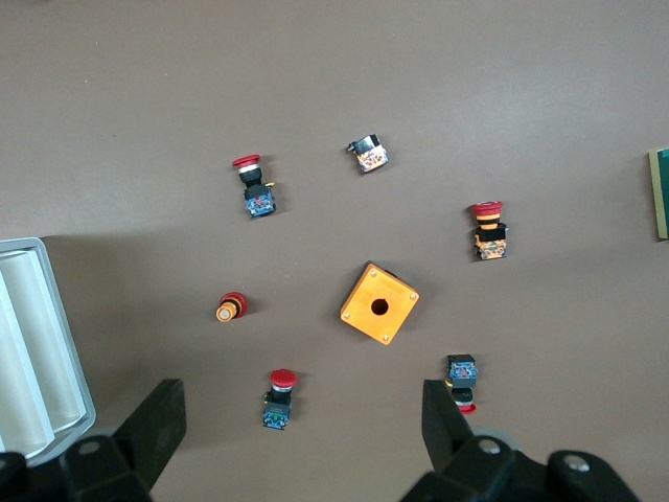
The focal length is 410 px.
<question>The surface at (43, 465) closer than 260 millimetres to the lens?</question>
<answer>Yes</answer>
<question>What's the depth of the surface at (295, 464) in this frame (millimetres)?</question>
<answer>Roughly 612 millimetres</answer>
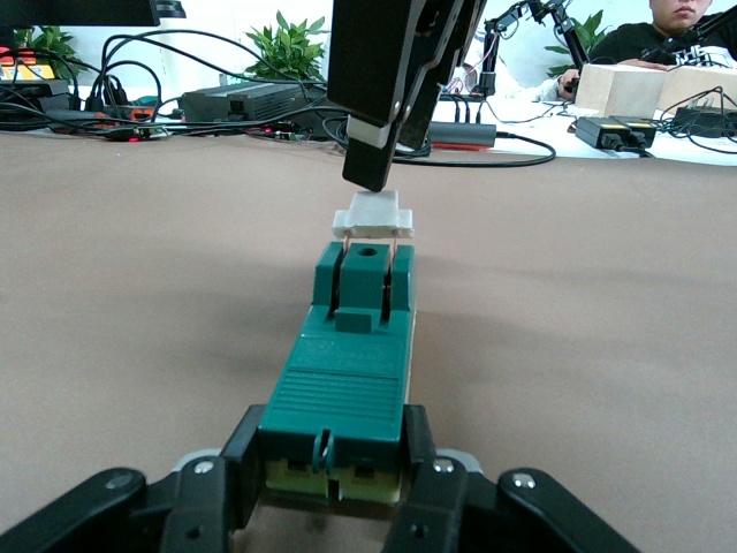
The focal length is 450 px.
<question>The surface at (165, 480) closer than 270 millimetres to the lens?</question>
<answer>Yes</answer>
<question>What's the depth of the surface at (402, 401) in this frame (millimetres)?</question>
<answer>Roughly 142 millimetres</answer>
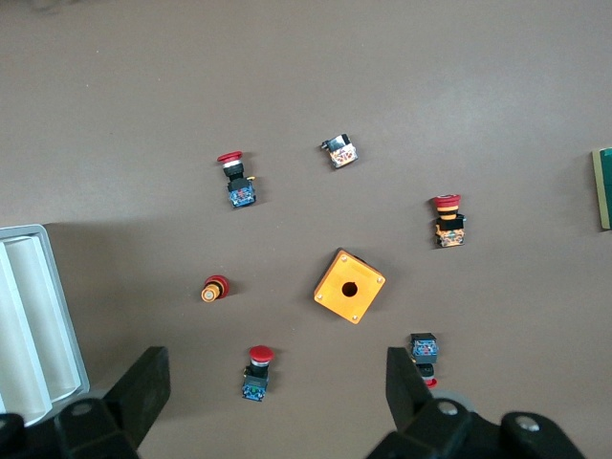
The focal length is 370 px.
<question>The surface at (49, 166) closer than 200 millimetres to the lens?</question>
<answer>No</answer>
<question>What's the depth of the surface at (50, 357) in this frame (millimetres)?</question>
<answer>Roughly 551 millimetres</answer>
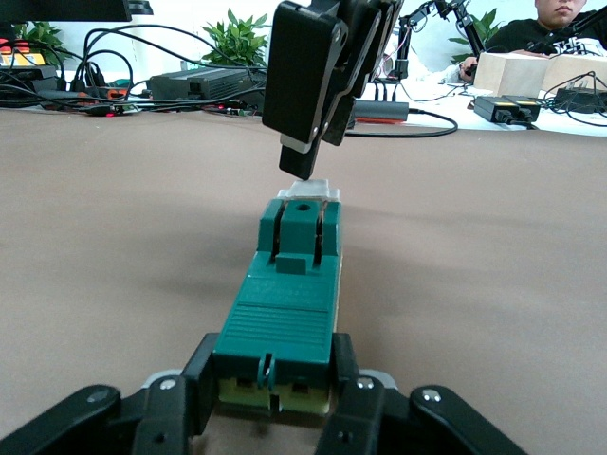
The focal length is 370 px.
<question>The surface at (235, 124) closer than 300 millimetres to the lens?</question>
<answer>No</answer>
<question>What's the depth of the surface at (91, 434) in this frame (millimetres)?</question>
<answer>Roughly 100 millimetres</answer>
